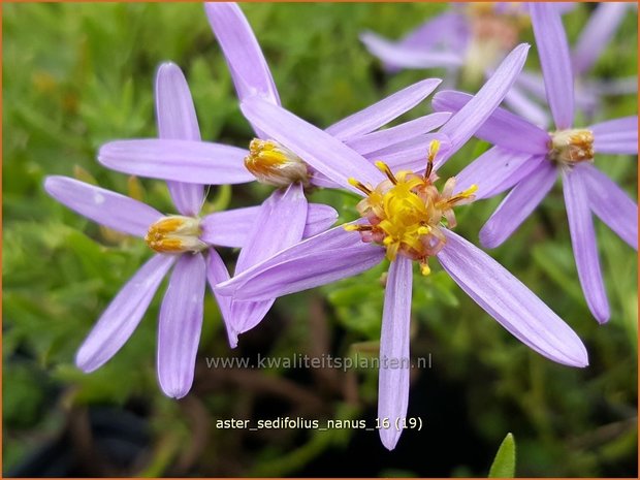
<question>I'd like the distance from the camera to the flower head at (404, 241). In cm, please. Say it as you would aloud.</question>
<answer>Nine centimetres.</answer>
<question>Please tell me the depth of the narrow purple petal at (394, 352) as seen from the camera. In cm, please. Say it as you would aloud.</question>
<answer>Eight centimetres.</answer>
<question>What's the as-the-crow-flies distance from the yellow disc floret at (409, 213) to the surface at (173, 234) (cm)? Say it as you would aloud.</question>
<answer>Two centimetres.</answer>
